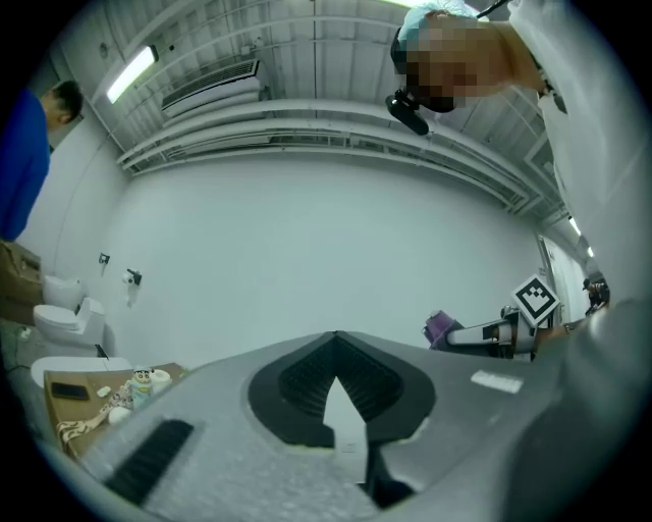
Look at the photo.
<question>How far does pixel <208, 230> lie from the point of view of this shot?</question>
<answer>1.017 m</answer>
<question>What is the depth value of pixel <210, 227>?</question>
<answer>1.026 m</answer>
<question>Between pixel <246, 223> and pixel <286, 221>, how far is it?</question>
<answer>0.317 m</answer>
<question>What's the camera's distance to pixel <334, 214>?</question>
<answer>1.079 m</answer>
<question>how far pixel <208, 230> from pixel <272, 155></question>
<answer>0.985 m</answer>
